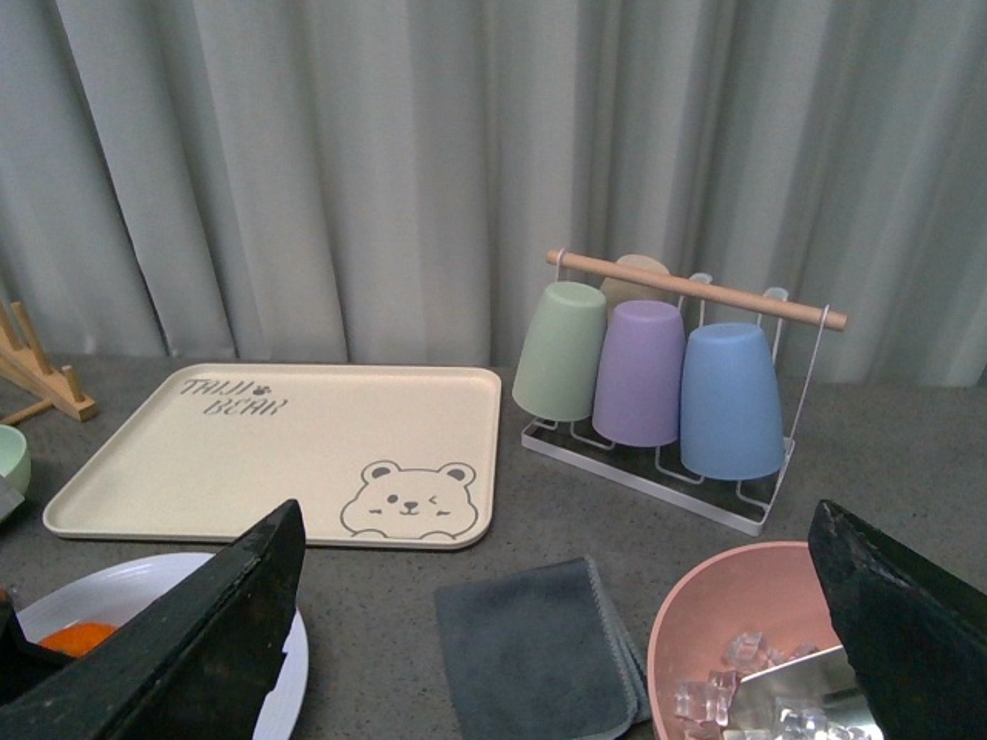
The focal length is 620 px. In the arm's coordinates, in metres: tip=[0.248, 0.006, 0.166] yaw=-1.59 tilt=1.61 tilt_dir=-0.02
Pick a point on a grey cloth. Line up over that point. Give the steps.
Grey cloth: pixel (543, 662)
Spot straight below the gripper: below the image
Gap right in the image: about 0.015 m
Gap up in the image: about 0.185 m
Image right, in the arm's axes = (cos(yaw), sin(yaw)) = (cos(-1.59), sin(-1.59)) = (-0.019, -1.000)
Image up, in the arm's axes = (-sin(yaw), cos(yaw)) = (1.000, -0.019)
Move = gap right * image right + gap up * image up = 0.015 * (-0.019, -1.000) + 0.185 * (1.000, -0.019) = (0.185, -0.019) m
New position = tip + move = (0.248, 0.006) + (0.185, -0.019) = (0.433, -0.013) m
Length of the move = sqrt(0.185^2 + (-0.019)^2) = 0.186 m
Lined up already (within 0.02 m)? 0.186 >= 0.02, so no
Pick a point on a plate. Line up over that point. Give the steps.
Plate: pixel (114, 594)
Spot straight below the gripper: below the image
Gap right in the image: about -0.281 m
Gap up in the image: about 0.227 m
Image right, in the arm's axes = (cos(yaw), sin(yaw)) = (cos(-1.59), sin(-1.59)) = (-0.019, -1.000)
Image up, in the arm's axes = (-sin(yaw), cos(yaw)) = (1.000, -0.019)
Move = gap right * image right + gap up * image up = -0.281 * (-0.019, -1.000) + 0.227 * (1.000, -0.019) = (0.232, 0.277) m
New position = tip + move = (0.248, 0.006) + (0.232, 0.277) = (0.480, 0.283) m
Length of the move = sqrt(0.232^2 + 0.277^2) = 0.361 m
Lined up already (within 0.02 m)? 0.361 >= 0.02, so no
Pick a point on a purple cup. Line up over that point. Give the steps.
Purple cup: pixel (639, 378)
Spot straight below the gripper: below the image
Gap right in the image: about 0.100 m
Gap up in the image: about 0.352 m
Image right, in the arm's axes = (cos(yaw), sin(yaw)) = (cos(-1.59), sin(-1.59)) = (-0.019, -1.000)
Image up, in the arm's axes = (-sin(yaw), cos(yaw)) = (1.000, -0.019)
Move = gap right * image right + gap up * image up = 0.100 * (-0.019, -1.000) + 0.352 * (1.000, -0.019) = (0.350, -0.107) m
New position = tip + move = (0.248, 0.006) + (0.350, -0.107) = (0.598, -0.101) m
Length of the move = sqrt(0.350^2 + (-0.107)^2) = 0.366 m
Lined up already (within 0.02 m)? 0.366 >= 0.02, so no
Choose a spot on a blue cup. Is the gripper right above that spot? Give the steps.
Blue cup: pixel (731, 438)
Spot straight below the gripper: below the image
Gap right in the image: about 0.162 m
Gap up in the image: about 0.303 m
Image right, in the arm's axes = (cos(yaw), sin(yaw)) = (cos(-1.59), sin(-1.59)) = (-0.019, -1.000)
Image up, in the arm's axes = (-sin(yaw), cos(yaw)) = (1.000, -0.019)
Move = gap right * image right + gap up * image up = 0.162 * (-0.019, -1.000) + 0.303 * (1.000, -0.019) = (0.300, -0.168) m
New position = tip + move = (0.248, 0.006) + (0.300, -0.168) = (0.548, -0.162) m
Length of the move = sqrt(0.300^2 + (-0.168)^2) = 0.344 m
Lined up (within 0.02 m)? 0.344 >= 0.02, so no
